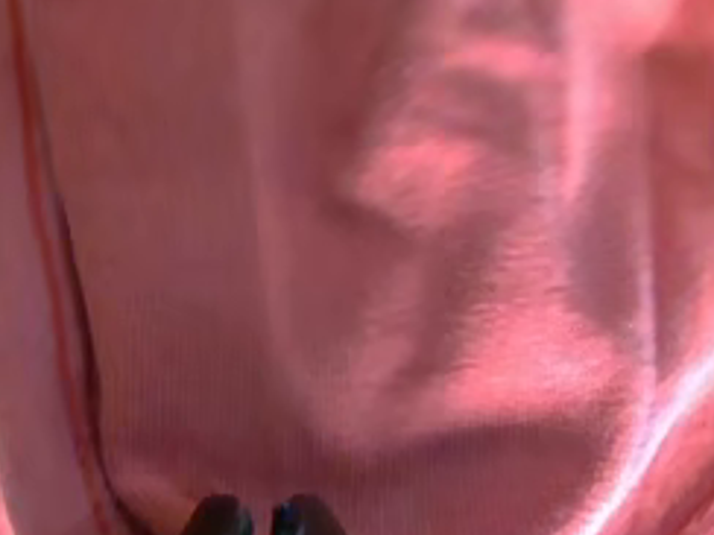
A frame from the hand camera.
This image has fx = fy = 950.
Depth reading at point (618, 1) (centimetres)? Answer in JSON. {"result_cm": 23.8}
What's the range from the camera to point (244, 124) (centimetres)? Answer in JSON. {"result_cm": 18.8}
Is point (437, 255) nearer to the point the photo was taken from than point (651, 165)? Answer in JSON. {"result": true}
How far off is point (118, 27) from whoever took this picture (centimetres)? Answer in JSON. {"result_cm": 17.5}
Range to point (659, 168) (centimetres)? Answer in JSON. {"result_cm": 25.5}
From this vantage point, how far off is point (250, 54) (centimetres)? Answer in JSON. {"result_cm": 18.9}
Quick check: how far is point (118, 27) from point (437, 255) (centimetres)? Answer in JSON. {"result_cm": 8.3}
